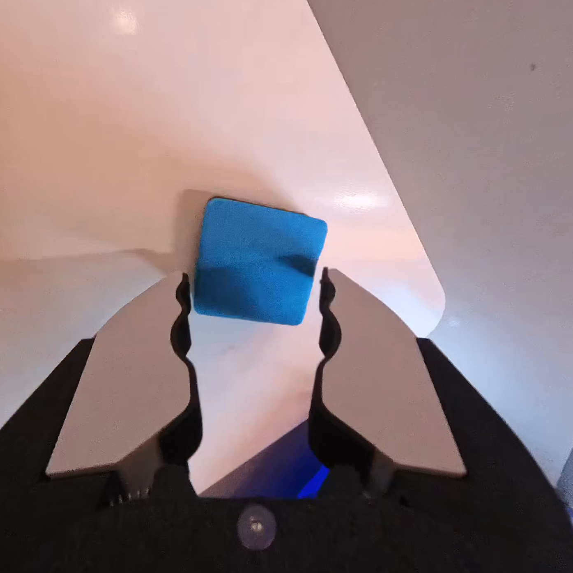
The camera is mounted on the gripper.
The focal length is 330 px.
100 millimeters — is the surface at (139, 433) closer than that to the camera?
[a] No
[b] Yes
[b] Yes
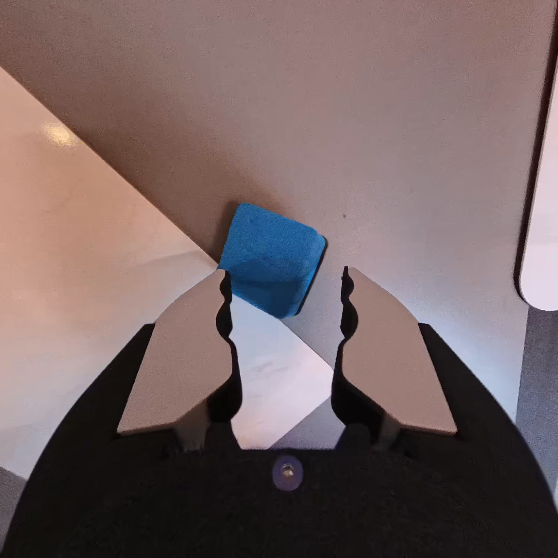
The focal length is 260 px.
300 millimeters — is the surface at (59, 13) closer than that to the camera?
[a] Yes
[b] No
[a] Yes
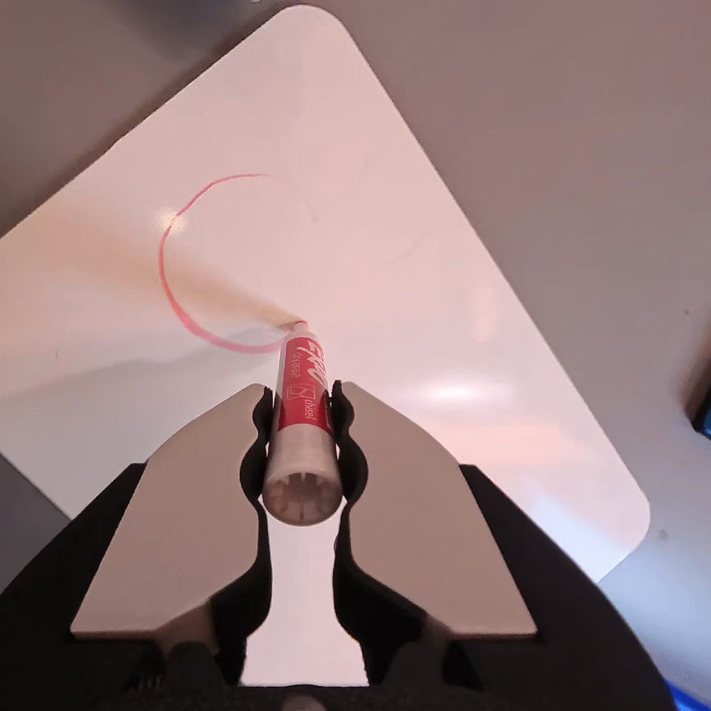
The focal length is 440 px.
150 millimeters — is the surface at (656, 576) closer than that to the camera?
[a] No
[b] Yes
[a] No
